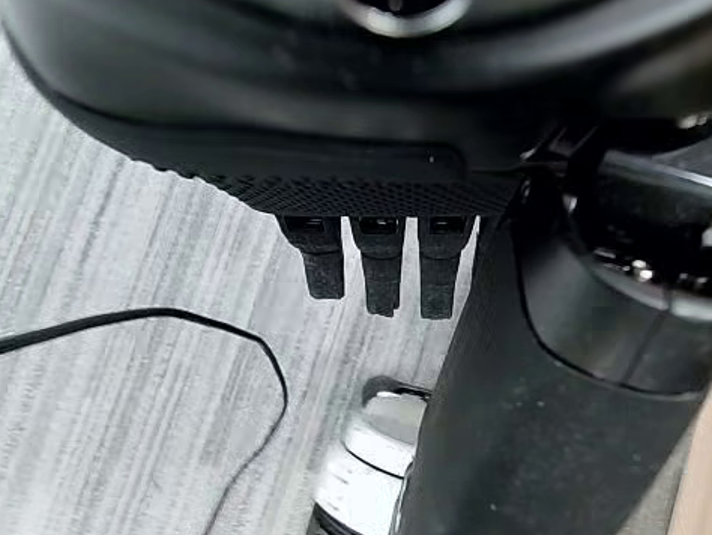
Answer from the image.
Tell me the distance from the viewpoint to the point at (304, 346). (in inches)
~25.0in
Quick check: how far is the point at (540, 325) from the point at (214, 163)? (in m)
~0.048m
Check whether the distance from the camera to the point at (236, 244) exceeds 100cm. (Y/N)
N
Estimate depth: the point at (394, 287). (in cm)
~19.5cm
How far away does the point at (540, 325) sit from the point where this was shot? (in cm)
~4.9cm
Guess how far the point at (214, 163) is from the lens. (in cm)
~6.7cm
